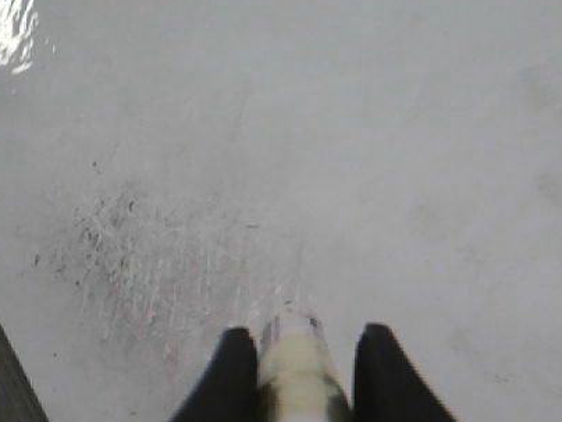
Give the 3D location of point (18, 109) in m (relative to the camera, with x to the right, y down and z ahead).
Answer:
(-0.151, -0.059, 0.398)

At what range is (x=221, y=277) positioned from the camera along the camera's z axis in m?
0.300

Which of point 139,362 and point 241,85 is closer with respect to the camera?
point 139,362

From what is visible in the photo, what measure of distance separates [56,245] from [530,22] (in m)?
0.247

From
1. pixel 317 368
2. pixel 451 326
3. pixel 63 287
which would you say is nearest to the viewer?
pixel 317 368

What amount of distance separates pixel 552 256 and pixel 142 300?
175 millimetres

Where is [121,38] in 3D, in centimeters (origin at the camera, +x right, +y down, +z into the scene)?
(-9.2, -9.9, 39.3)

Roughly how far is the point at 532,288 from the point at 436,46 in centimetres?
12.3

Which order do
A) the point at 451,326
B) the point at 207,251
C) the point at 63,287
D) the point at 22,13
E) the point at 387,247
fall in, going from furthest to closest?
the point at 22,13
the point at 63,287
the point at 207,251
the point at 387,247
the point at 451,326

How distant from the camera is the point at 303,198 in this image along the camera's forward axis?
30.2 cm

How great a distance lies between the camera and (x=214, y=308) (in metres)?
0.294

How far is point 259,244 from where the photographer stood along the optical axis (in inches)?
11.82

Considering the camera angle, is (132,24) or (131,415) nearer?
(131,415)

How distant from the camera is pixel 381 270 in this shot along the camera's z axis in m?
0.274

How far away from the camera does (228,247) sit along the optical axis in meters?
0.306

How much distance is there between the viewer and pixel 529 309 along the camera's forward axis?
9.70 inches

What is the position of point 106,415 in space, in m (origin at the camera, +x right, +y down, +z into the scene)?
(-0.073, 0.085, 0.290)

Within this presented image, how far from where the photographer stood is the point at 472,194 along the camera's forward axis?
0.898ft

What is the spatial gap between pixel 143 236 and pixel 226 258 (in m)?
0.047

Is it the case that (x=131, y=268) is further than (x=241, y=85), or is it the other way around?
(x=241, y=85)

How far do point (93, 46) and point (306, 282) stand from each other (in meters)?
0.208

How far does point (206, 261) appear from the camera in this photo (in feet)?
1.006

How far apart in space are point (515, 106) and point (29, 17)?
0.308 m
